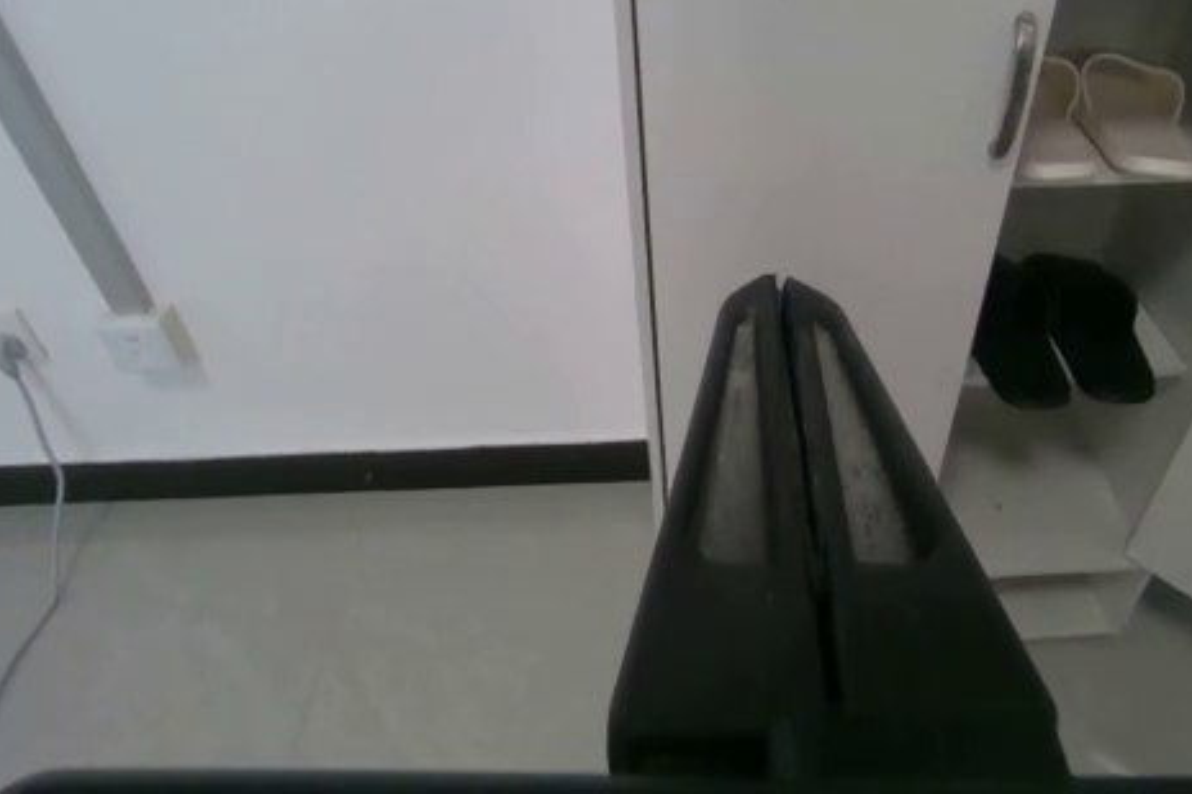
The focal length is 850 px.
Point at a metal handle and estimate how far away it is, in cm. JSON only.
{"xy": [1026, 32], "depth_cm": 44.7}
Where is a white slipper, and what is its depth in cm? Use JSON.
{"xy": [1129, 114], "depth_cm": 62.6}
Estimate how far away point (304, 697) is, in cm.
84.2
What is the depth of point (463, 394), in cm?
93.7
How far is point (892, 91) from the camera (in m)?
0.468
